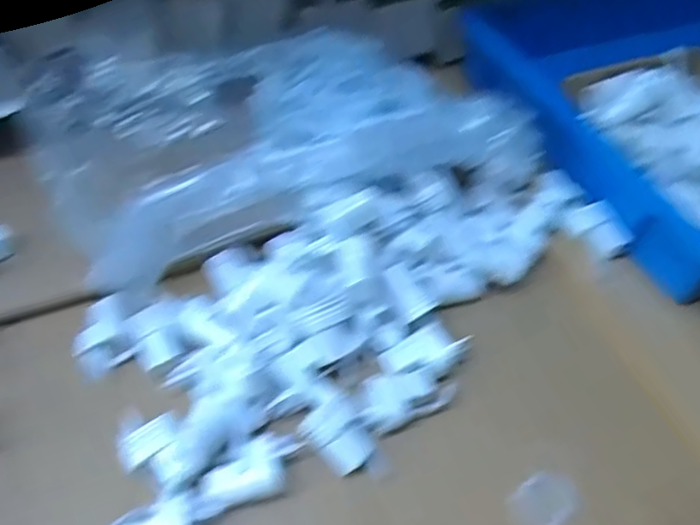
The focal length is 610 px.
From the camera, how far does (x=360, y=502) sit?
39.1 centimetres

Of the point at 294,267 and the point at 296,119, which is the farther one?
the point at 296,119

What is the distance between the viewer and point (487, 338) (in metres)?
0.57

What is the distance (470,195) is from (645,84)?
0.616 feet

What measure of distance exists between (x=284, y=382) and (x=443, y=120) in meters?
0.24

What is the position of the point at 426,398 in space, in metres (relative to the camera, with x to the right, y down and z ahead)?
(0.052, 0.094, 0.422)

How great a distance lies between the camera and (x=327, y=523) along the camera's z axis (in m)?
0.38

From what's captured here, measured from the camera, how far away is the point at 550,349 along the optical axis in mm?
555

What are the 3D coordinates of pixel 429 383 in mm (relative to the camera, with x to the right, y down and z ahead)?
(55, 84, 429)

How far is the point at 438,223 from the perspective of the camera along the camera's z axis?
19.79 inches

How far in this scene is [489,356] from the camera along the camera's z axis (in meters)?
0.57

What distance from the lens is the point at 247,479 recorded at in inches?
14.42

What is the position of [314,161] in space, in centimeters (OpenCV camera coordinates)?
(-2.7, -7.5, 45.6)

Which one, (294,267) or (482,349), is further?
(482,349)

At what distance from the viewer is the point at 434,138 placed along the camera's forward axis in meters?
0.50

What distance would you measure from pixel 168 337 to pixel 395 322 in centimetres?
16.5

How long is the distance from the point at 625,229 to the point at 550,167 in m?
0.09

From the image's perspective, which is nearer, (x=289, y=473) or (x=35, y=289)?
(x=289, y=473)

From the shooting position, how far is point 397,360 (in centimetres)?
43.7

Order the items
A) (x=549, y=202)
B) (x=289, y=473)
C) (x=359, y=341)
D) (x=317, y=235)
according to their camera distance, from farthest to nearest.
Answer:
1. (x=549, y=202)
2. (x=317, y=235)
3. (x=359, y=341)
4. (x=289, y=473)

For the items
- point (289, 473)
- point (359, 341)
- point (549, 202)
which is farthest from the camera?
point (549, 202)

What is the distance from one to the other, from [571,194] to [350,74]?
0.21 metres

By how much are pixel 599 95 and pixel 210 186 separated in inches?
14.30
